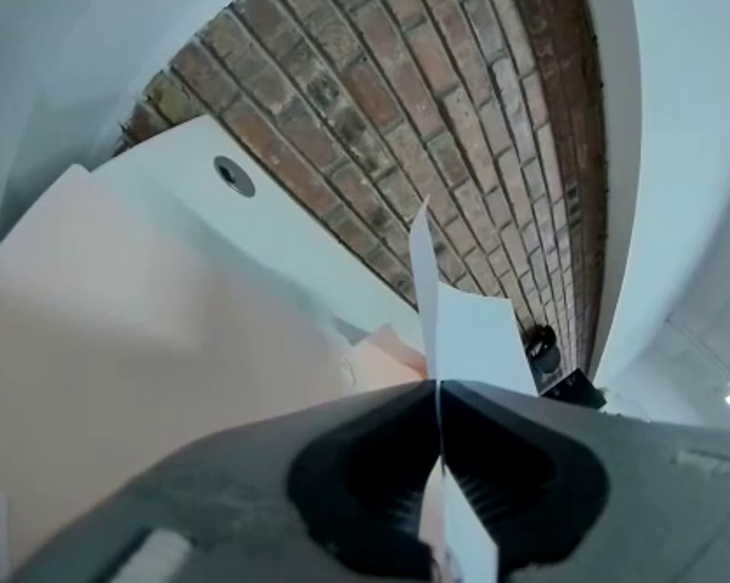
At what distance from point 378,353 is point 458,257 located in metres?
0.38

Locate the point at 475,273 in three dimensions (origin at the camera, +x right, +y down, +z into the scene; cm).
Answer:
(29.3, -4.4, 65.9)

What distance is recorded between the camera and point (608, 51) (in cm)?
22.6

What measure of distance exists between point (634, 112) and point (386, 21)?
1.683 ft

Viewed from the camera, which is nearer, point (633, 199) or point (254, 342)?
point (254, 342)

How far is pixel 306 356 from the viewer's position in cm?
24.1

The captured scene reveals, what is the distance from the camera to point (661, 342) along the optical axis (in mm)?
2020

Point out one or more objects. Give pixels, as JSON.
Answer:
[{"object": "paper", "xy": [449, 318]}]

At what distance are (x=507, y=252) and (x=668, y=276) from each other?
4.341 ft

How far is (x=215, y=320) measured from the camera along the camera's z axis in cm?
18.0

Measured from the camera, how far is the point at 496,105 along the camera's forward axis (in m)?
0.36

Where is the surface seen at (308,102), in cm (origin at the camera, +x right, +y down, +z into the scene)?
(-9.6, -27.0, 33.2)

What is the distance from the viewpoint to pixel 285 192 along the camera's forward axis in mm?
421

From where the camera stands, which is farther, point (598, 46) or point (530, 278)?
point (530, 278)

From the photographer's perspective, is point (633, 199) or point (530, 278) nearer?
point (633, 199)

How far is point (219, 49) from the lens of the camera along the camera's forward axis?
0.853ft

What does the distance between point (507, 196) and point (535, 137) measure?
150mm

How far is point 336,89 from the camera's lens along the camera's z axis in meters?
0.33
